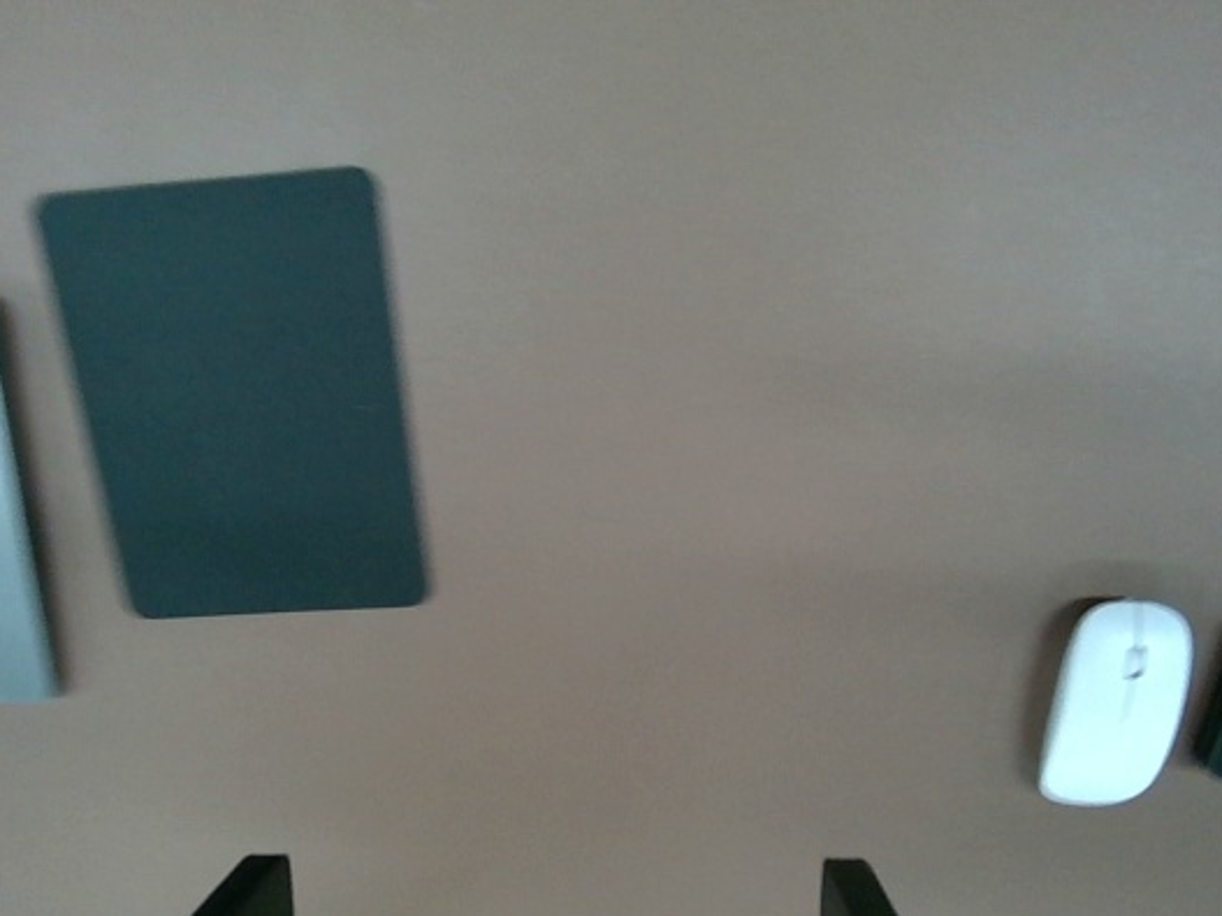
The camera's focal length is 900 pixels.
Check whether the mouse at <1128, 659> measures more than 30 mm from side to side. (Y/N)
Y
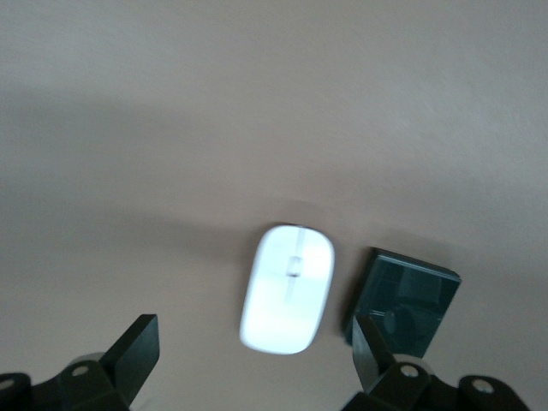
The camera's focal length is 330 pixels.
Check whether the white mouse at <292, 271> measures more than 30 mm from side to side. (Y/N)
Y
